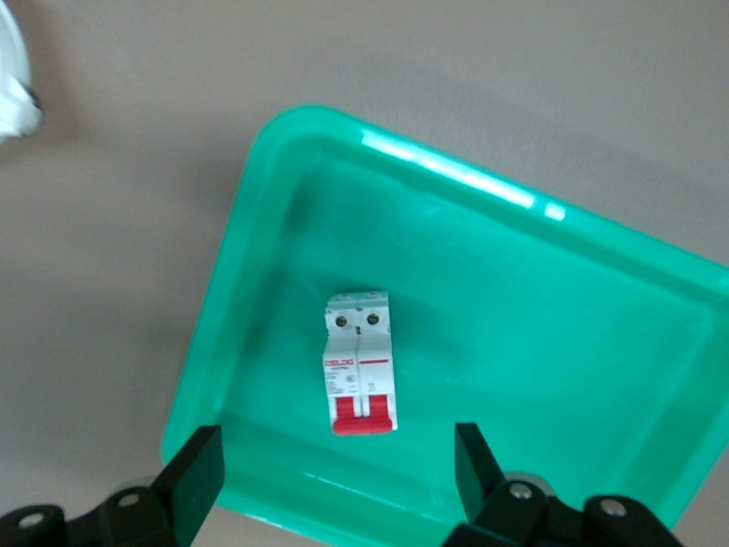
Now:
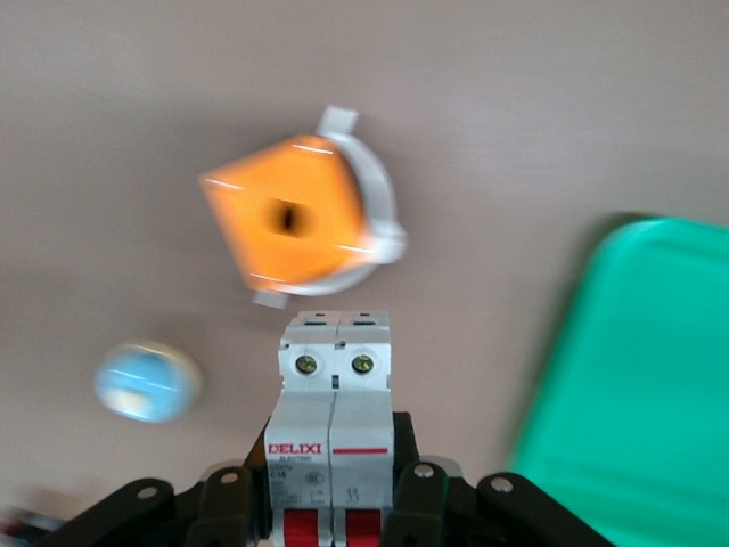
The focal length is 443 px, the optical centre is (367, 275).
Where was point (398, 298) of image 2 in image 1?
[40, 191]
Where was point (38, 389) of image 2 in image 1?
out of view
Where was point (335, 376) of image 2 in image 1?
moved
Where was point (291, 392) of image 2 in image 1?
moved
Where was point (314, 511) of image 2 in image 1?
moved
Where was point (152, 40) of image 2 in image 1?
out of view
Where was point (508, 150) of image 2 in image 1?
[163, 21]
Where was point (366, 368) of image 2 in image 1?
moved
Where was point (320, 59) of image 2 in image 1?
out of view
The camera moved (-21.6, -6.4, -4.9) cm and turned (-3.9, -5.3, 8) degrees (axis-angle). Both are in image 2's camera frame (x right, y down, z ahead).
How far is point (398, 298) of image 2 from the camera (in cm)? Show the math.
In image 1: (40, 191)
Lens distortion: small
Without the rotation = (40, 191) rotated by (3.9, 5.3, -8) degrees = (86, 207)
Parallax in x = 86 - 398 = -312 px
Pixels from centre = 86 - 367 = -281 px
Depth = (focal length * move right - pixels from centre * move ahead) / parallax = (443 * (-21.6) - (-281) * (-4.9)) / (-312) = (-9568.8 - 1376.9) / (-312) = -10945.7 / (-312) = 35.1 cm
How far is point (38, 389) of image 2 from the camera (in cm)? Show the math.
In image 1: out of view, so can't triangulate
Depth by eye ~ 40.3 cm
